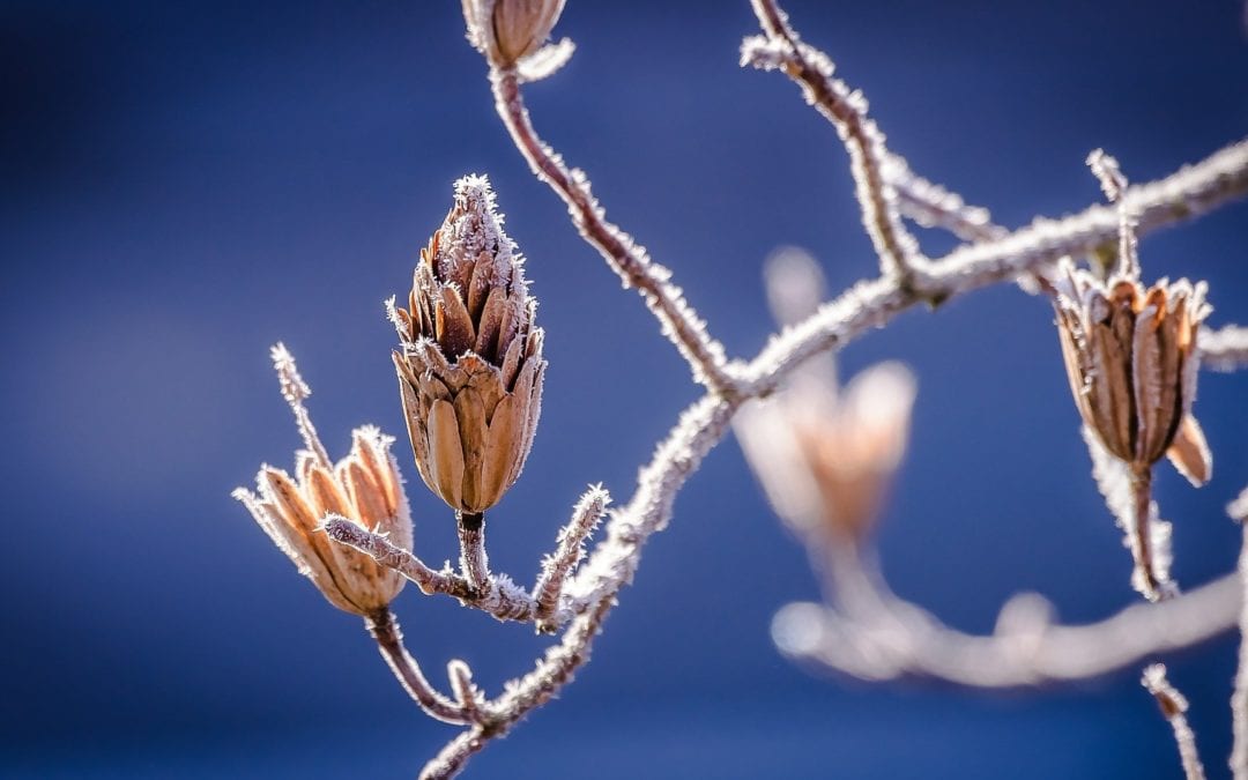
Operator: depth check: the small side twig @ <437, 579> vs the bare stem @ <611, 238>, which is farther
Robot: The bare stem
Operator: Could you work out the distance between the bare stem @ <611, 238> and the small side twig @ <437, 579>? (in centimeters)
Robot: ~8 cm
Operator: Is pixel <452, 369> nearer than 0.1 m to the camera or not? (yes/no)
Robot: No
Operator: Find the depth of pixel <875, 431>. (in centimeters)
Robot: ~43 cm
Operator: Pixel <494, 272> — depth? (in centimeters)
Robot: ~25 cm
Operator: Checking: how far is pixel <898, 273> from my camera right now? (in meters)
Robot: ~0.32 m
